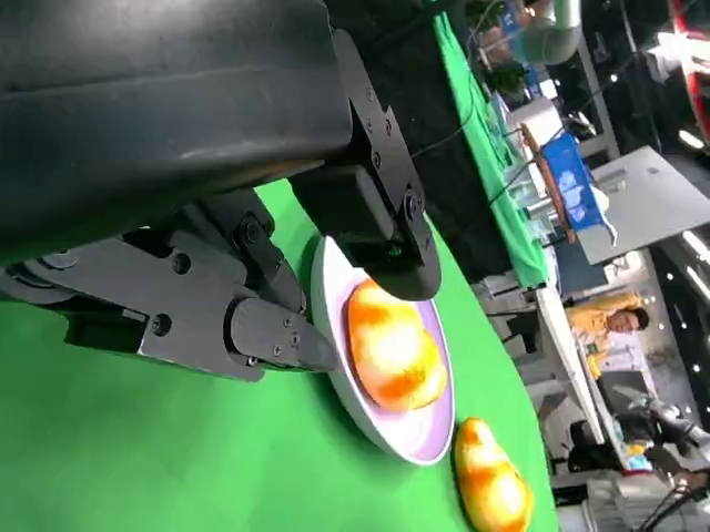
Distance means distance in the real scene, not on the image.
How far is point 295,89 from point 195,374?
14.3 centimetres

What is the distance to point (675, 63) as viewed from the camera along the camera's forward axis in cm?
516.9

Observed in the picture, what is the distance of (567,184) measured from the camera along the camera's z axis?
105.1cm

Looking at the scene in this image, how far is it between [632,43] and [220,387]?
688.8cm

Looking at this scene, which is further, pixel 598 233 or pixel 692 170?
pixel 692 170

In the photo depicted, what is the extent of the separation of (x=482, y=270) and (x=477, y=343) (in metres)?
0.51

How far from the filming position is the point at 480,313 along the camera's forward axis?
704mm

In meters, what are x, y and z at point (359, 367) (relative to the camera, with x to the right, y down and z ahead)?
(-0.001, 0.066, 0.287)

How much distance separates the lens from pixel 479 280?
1.12 m

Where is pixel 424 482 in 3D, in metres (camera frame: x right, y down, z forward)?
(0.048, 0.165, 0.333)

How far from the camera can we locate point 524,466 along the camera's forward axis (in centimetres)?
59.6

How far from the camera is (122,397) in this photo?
155mm

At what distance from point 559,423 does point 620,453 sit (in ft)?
3.62

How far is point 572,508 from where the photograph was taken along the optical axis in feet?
7.71

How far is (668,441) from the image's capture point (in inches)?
97.67

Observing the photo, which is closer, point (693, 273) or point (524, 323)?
point (524, 323)

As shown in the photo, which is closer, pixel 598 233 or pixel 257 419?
pixel 257 419
